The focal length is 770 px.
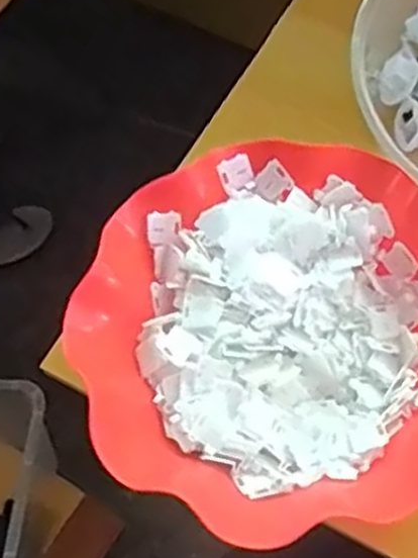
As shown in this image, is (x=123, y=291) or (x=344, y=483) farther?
(x=123, y=291)

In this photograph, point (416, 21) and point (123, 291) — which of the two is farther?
point (416, 21)

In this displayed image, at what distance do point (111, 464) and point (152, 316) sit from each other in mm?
106

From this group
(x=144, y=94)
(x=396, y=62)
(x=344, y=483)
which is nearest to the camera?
(x=344, y=483)

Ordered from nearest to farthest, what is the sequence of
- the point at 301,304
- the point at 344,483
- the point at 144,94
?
the point at 344,483, the point at 301,304, the point at 144,94

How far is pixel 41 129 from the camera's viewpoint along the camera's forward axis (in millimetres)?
1202

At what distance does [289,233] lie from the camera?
1.458 feet

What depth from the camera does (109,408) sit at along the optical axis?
40.6cm

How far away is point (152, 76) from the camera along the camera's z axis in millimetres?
1211

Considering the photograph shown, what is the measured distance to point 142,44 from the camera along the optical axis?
1.20m

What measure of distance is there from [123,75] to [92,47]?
0.194ft

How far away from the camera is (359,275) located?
44.4cm

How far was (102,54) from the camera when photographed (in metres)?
1.19

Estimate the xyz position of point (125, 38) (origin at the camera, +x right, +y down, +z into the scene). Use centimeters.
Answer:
(-12.0, -35.3, 118.8)

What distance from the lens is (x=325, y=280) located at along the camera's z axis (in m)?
0.44

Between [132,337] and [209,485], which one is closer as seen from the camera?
[209,485]

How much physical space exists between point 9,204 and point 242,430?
2.861 ft

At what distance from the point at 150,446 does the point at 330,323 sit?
12.5 centimetres

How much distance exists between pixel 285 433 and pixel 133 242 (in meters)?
0.14

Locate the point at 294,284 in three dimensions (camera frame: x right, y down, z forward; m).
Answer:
(0.049, 0.003, 0.435)

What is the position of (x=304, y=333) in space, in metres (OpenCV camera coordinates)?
(0.054, 0.031, 0.432)

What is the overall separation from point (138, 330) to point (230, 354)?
58 mm

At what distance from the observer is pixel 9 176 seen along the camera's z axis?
1200 millimetres
